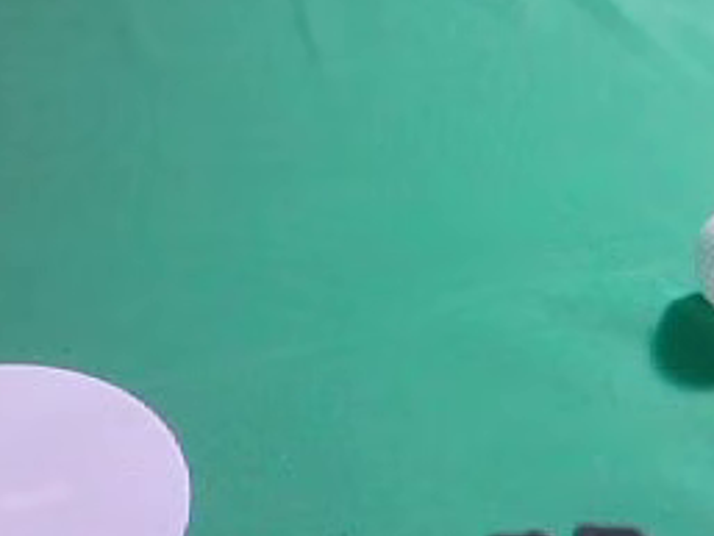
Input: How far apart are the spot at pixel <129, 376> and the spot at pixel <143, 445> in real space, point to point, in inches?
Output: They're about 1.5 in apart.
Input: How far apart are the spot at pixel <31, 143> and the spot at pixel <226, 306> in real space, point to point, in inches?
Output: They're about 5.5 in apart.
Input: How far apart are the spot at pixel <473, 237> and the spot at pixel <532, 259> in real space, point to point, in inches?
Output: They're about 1.0 in apart.
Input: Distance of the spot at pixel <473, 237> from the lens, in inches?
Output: I'd say 20.0 in.
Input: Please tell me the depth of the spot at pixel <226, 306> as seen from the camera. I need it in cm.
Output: Its depth is about 49.2 cm.
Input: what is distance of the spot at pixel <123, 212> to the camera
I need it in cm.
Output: Depth: 54.0 cm.
